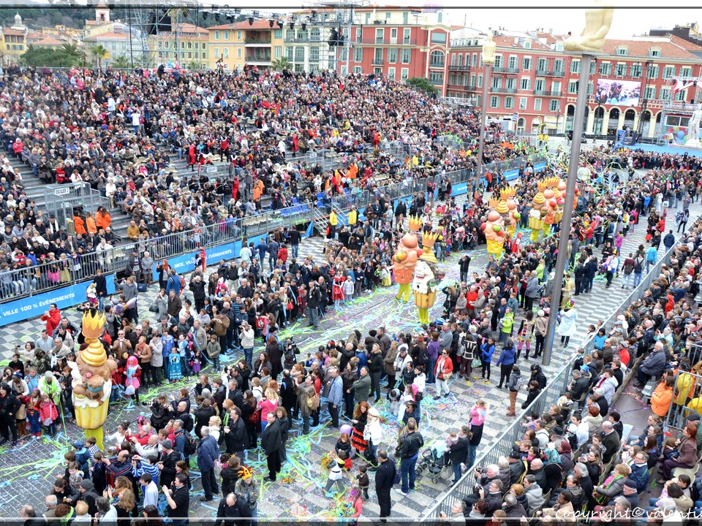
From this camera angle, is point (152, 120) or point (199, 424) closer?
point (199, 424)

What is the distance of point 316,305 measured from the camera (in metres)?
16.2

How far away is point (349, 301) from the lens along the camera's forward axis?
60.0 feet

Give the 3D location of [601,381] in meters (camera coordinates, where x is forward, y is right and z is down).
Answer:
(10.74, 4.65, 2.20)

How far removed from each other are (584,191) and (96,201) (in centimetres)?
2254

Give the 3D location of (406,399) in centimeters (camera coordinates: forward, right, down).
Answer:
(1088, 104, 255)

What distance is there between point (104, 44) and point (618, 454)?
7851cm

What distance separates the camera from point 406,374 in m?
12.3

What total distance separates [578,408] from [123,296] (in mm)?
11481

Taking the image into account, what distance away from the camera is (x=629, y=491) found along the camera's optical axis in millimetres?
7519

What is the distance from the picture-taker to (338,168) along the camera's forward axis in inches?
1173

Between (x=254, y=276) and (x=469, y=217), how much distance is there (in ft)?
33.0

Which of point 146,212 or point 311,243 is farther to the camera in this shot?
point 311,243

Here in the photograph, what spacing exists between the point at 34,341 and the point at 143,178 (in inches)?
344

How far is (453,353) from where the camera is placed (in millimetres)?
13521

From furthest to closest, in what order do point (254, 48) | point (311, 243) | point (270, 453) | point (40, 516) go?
point (254, 48) → point (311, 243) → point (270, 453) → point (40, 516)

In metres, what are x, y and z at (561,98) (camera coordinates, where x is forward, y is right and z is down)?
(64.82, 23.58, -18.43)

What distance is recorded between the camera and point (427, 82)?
63.5m

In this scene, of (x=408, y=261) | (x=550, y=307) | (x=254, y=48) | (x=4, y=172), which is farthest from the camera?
(x=254, y=48)

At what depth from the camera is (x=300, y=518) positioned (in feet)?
30.9

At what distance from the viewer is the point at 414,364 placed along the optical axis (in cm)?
1261

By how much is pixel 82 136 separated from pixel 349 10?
29084 millimetres

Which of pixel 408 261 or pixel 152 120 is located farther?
pixel 152 120
